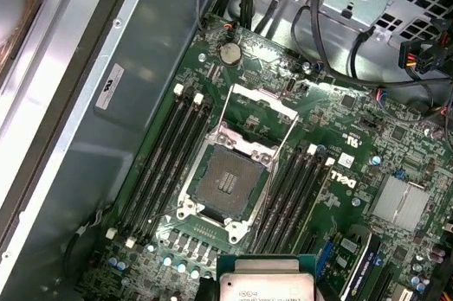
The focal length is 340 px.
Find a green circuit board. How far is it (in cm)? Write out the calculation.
Position in the image: (136, 278)
Opposite edges: (138, 152), (409, 280)
Size in pixels = √((409 − 138)² + (280 − 152)²) = 300 px
True size ≈ 29.2 cm
Distance from the camera = focal length × true size / size in pixels = 340 × 29.2 / 300 = 33.1 cm
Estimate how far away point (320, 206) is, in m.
0.333
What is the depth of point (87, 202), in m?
0.279
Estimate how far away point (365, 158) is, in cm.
33.4
